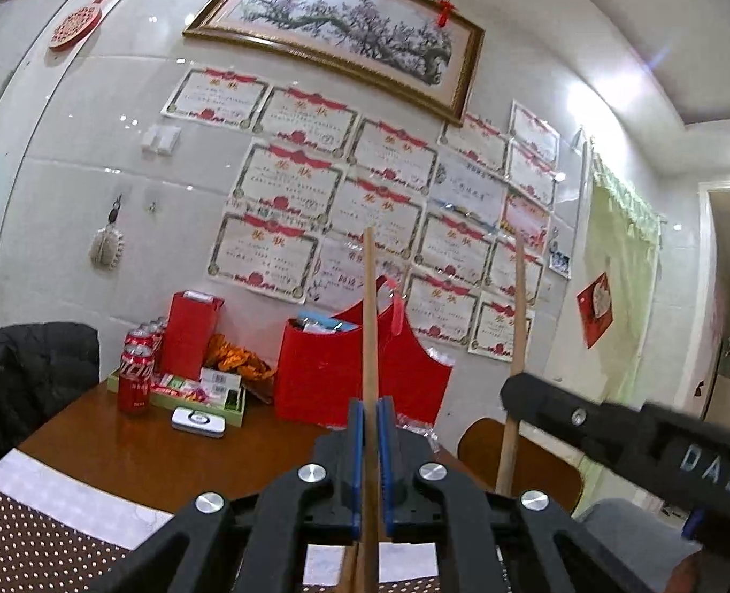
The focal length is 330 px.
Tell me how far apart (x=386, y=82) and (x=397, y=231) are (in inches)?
19.38

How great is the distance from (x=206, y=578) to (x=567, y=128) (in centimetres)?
169.5

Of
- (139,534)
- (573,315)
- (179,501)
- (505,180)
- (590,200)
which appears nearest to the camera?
(139,534)

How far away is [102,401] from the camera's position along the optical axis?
426 millimetres

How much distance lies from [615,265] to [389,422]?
1.905m

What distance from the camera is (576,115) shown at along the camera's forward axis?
46.62 inches

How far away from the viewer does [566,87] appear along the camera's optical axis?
3.826 feet

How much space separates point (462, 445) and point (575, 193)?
1142 mm

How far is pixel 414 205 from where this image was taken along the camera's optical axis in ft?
3.120

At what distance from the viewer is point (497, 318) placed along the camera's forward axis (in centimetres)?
107.2

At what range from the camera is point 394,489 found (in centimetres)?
7.1

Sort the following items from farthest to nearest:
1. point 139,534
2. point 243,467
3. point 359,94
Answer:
point 359,94
point 243,467
point 139,534

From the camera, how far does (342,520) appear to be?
0.063 m

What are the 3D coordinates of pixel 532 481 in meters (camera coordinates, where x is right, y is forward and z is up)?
(0.413, 0.636, -0.444)

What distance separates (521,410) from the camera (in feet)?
0.379

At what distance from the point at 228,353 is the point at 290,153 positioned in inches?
21.79

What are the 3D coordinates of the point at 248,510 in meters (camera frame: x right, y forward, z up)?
(-0.030, 0.066, -0.053)

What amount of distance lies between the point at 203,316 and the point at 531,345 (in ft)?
3.648

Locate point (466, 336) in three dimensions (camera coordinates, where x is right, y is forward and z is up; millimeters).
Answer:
(330, 1036, -128)

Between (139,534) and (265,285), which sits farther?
(265,285)

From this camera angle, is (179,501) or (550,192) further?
(550,192)

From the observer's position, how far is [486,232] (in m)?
1.035

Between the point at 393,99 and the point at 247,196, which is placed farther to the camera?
the point at 393,99
